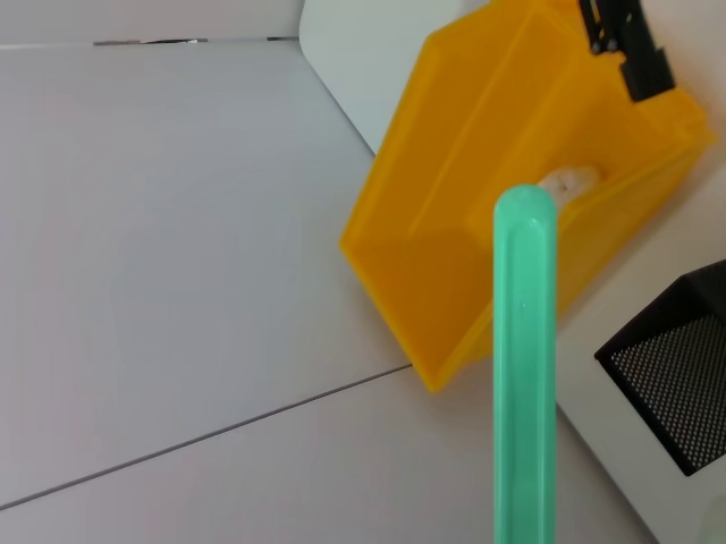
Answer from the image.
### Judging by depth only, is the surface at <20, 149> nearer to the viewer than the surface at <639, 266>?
no

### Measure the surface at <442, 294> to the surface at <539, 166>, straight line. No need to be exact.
11 centimetres

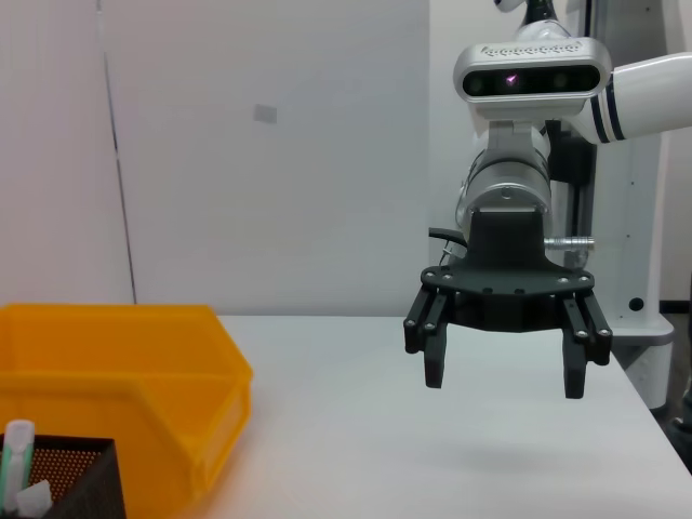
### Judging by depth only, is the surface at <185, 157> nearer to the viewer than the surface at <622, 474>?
no

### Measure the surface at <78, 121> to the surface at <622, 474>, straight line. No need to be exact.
67 centimetres

